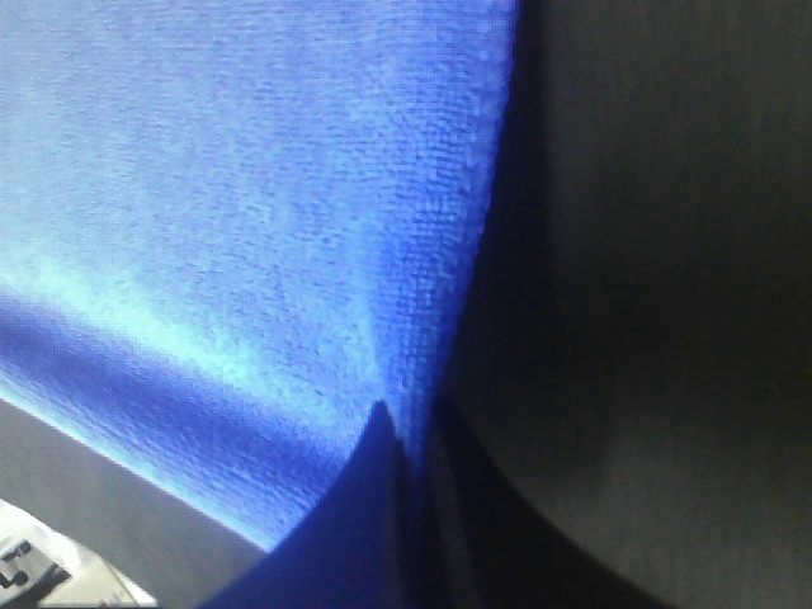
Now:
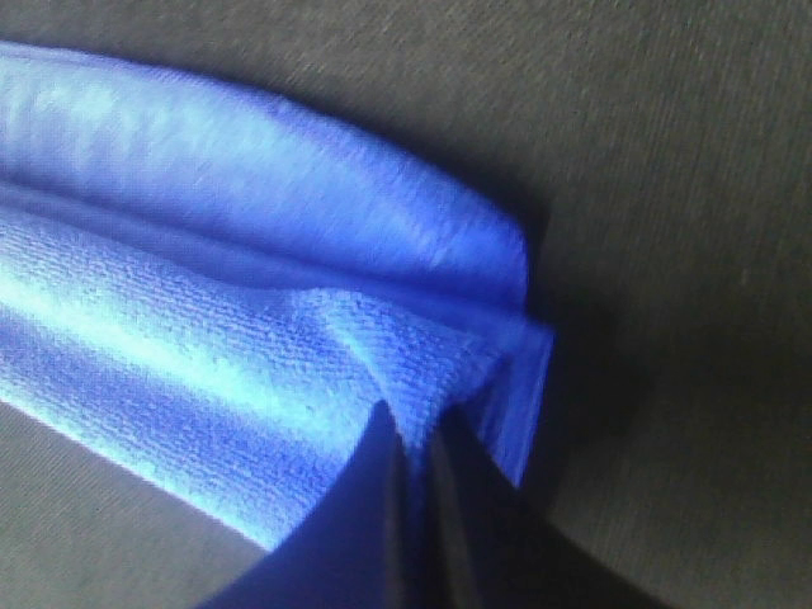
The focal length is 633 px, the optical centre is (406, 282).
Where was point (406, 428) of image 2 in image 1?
moved
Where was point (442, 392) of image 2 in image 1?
moved
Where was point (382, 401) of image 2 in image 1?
moved
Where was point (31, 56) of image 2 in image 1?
out of view
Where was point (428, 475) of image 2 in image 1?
on the gripper
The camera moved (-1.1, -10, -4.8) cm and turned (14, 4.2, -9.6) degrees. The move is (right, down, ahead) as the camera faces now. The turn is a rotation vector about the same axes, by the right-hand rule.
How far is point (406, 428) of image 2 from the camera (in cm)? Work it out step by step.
Same point in image 1: it moved, so can't triangulate
Estimated depth ≈ 10.3 cm
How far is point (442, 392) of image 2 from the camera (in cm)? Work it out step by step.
Same point in image 1: it moved, so can't triangulate
Estimated depth ≈ 10.9 cm
